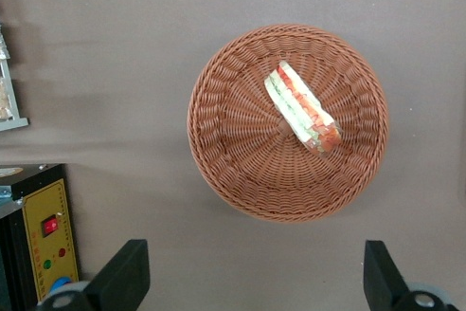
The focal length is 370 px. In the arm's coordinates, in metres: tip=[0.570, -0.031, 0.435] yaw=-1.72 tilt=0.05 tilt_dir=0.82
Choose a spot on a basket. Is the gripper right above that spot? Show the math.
Basket: at (219, 142)
Where the gripper would land: (287, 124)
Offset right in the image ≈ -0.108 m
Offset up in the image ≈ -0.027 m
Image right, in the arm's axes = (cos(yaw), sin(yaw)) = (cos(-1.72), sin(-1.72)) = (-0.149, -0.989)
Image up, in the arm's axes = (-sin(yaw), cos(yaw)) = (0.989, -0.149)
Move = offset right × image right + offset up × image up = -0.108 × (-0.149, -0.989) + (-0.027) × (0.989, -0.149) = (-0.011, 0.111) m
Goal = tip + move = (0.570, -0.031) + (-0.011, 0.111) = (0.559, 0.080) m
Length of the move = √((-0.011)² + 0.111²) = 0.112 m
Lined up (within 0.02 m)? 0.112 ≥ 0.02, so no
